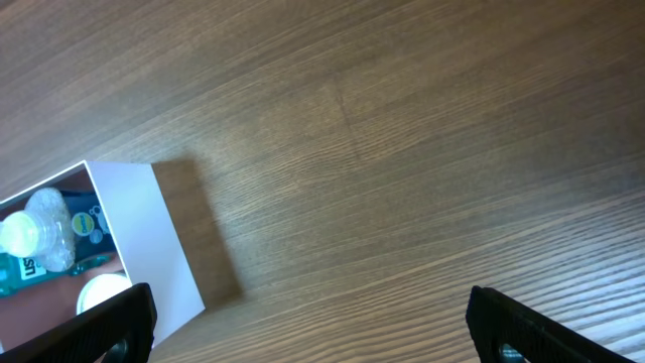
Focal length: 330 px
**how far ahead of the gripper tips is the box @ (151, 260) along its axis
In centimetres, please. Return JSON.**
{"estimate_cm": 19.9}

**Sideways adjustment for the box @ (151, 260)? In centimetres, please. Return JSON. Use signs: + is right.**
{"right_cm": -17.5}

